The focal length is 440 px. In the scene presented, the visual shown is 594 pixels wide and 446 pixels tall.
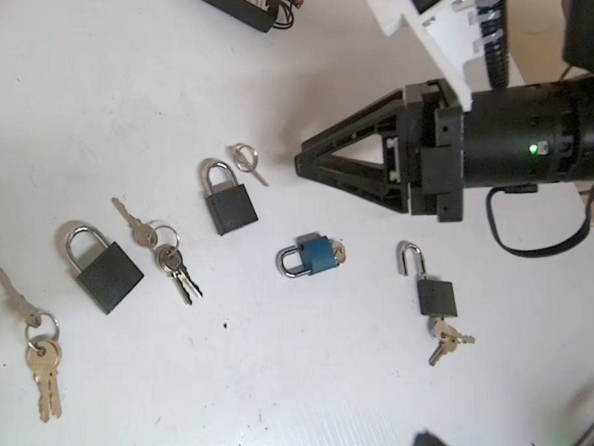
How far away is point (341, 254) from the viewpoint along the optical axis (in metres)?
0.369

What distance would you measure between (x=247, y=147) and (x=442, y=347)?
9.13 inches

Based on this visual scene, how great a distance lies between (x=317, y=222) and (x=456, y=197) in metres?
0.118

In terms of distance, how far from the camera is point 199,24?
1.149 ft

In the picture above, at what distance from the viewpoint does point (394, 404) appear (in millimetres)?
366

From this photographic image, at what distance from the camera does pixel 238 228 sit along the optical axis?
12.59 inches

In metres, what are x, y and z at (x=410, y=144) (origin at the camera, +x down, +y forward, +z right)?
(-0.045, 0.287, 0.065)

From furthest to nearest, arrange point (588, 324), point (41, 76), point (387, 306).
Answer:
point (588, 324) → point (387, 306) → point (41, 76)

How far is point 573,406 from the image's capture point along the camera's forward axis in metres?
0.505

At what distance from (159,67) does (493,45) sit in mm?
217

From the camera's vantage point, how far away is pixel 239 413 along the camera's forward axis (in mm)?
283

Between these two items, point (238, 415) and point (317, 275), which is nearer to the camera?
point (238, 415)

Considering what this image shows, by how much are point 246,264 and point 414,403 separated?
0.176m

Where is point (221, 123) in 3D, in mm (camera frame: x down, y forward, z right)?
(-74, 337, -61)

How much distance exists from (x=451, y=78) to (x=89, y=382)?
0.267m

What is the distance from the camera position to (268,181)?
0.349 meters

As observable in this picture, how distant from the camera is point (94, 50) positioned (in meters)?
0.284

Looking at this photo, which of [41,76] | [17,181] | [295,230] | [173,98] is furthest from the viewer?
[295,230]

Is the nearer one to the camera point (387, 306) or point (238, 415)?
point (238, 415)

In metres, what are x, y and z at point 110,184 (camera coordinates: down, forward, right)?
(-0.024, 0.267, -0.124)

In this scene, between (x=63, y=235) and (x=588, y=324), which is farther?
(x=588, y=324)

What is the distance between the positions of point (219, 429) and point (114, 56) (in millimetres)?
252

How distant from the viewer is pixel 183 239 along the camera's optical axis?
29.0 cm
